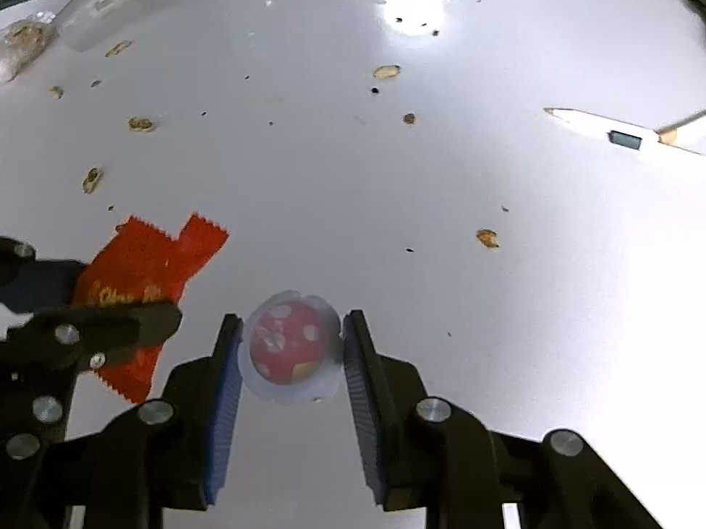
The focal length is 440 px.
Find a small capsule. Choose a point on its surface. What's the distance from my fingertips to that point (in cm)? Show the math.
Where the fingertips would meet: pixel (294, 344), depth ≈ 12.9 cm
Small capsule: pixel (289, 345), depth ≈ 11.3 cm
Forward = object depth − fingertip depth = 11.3 − 12.9 = -1.6 cm
Right of the fingertips ≈ -0.1 cm
Down from the fingertips ≈ -0.5 cm
Straight-line distance = √(forward² + right² + down²) = √((-1.6)² + (-0.1)² + (-0.5)²) = 1.7 cm
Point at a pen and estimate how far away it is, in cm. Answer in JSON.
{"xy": [626, 139], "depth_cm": 30.2}
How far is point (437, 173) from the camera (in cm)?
32.1
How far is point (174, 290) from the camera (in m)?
0.143
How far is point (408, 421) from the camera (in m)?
0.074
